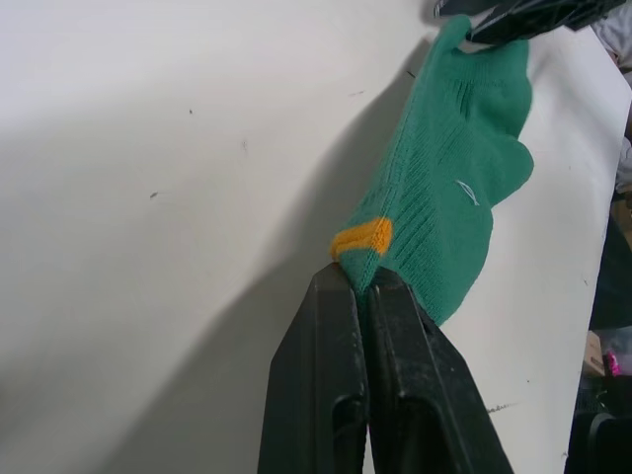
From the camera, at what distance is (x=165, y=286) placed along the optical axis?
99 mm

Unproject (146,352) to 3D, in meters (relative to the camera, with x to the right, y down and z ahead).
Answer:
(-0.040, 0.027, 0.091)

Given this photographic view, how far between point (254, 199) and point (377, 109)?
0.089 m

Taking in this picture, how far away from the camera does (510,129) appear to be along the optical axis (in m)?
0.212

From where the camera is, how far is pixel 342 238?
0.098 m

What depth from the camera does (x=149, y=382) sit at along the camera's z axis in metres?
0.090

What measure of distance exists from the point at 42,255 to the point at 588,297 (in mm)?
270

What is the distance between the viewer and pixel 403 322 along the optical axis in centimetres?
6.8

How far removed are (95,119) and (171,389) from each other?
7.5 centimetres

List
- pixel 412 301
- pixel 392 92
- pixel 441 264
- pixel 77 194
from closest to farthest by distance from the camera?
1. pixel 412 301
2. pixel 77 194
3. pixel 441 264
4. pixel 392 92

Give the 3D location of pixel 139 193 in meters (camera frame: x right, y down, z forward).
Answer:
(-0.048, -0.012, 0.104)

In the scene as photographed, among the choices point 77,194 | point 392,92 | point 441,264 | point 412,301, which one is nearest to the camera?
point 412,301

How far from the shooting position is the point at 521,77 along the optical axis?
0.212 metres

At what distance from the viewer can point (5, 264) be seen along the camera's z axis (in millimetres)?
84

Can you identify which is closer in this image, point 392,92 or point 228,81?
point 228,81

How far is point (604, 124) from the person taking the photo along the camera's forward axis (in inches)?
15.62

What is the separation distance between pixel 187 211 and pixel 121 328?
35mm

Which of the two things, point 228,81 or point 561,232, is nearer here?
point 228,81

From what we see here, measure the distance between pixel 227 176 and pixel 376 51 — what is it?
0.405ft

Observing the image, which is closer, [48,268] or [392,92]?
[48,268]

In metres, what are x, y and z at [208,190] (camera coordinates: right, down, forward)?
(-0.032, -0.014, 0.116)

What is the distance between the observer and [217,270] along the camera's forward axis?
108 mm
